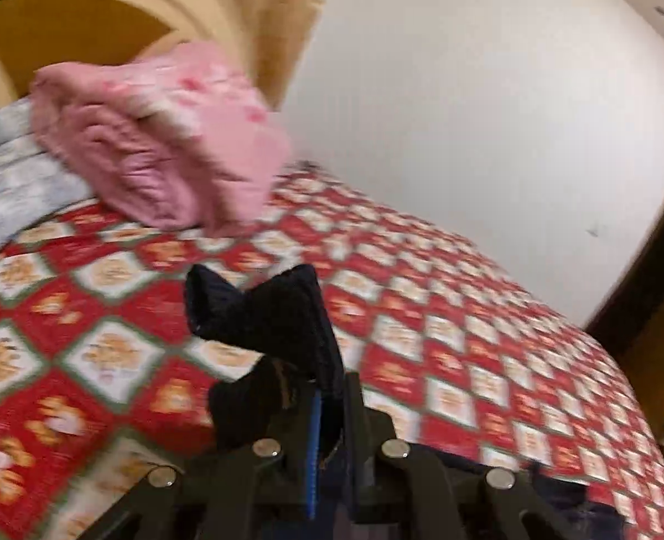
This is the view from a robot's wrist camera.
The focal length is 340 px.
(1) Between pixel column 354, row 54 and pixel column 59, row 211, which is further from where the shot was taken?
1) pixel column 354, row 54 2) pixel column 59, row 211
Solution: 1
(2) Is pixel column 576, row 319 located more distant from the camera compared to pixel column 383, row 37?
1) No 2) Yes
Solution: 2
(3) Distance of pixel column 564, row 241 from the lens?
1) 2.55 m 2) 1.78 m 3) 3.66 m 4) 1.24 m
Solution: 2
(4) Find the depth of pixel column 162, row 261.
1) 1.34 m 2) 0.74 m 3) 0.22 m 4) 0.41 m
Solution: 4
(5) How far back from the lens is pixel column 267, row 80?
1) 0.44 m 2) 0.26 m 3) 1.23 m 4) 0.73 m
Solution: 3
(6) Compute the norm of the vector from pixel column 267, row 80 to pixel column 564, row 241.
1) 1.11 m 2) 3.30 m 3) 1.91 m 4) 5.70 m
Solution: 3
